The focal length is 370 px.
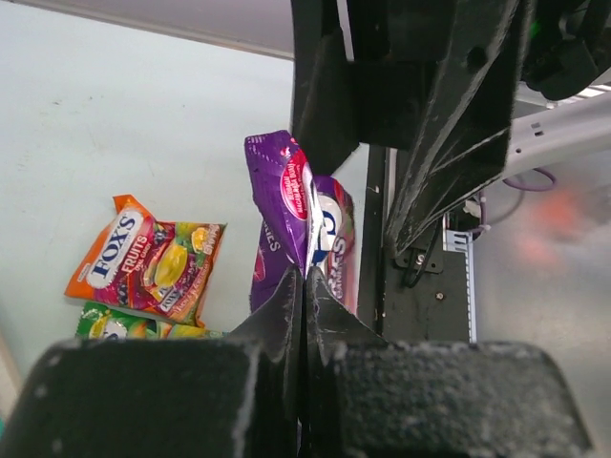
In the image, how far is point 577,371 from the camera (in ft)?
1.609

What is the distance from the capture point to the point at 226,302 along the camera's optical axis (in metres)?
0.459

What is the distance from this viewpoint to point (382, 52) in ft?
0.594

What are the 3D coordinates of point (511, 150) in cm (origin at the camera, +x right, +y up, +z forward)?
(21.2, 8.6, 38.8)

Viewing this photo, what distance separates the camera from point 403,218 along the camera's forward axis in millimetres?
163

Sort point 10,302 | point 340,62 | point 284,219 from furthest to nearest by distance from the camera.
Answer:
1. point 10,302
2. point 340,62
3. point 284,219

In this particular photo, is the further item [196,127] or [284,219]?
[196,127]

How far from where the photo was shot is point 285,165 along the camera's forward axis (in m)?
0.144

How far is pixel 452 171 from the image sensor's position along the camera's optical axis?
0.175 m

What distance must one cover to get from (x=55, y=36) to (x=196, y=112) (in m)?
0.259

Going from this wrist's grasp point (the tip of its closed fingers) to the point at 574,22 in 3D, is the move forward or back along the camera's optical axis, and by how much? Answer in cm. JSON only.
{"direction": "forward", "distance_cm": 6.8}

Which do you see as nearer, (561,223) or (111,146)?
(111,146)

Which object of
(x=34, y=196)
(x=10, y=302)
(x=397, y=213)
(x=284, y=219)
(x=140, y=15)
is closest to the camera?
(x=284, y=219)

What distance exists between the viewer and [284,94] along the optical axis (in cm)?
59.9

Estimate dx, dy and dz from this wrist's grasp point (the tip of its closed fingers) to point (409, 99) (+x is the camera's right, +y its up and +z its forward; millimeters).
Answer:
(51, 82, 32)

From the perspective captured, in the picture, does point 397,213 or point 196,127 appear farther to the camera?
point 196,127

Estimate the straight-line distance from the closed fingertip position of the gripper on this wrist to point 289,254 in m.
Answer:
0.015

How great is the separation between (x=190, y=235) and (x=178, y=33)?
0.397 meters

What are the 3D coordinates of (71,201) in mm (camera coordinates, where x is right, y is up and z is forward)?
(-309, 39, 481)

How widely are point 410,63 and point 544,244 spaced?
50.8cm

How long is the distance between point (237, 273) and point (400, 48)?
0.362 meters

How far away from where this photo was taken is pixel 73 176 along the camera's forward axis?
494 millimetres

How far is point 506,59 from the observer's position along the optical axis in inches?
5.70

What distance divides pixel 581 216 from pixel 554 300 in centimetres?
16.3

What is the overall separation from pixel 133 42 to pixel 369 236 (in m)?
0.490

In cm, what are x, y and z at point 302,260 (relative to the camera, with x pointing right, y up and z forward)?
(-0.2, -1.0, 13.5)

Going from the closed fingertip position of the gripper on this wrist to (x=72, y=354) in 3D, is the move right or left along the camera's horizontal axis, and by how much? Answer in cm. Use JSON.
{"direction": "left", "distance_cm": 2.0}
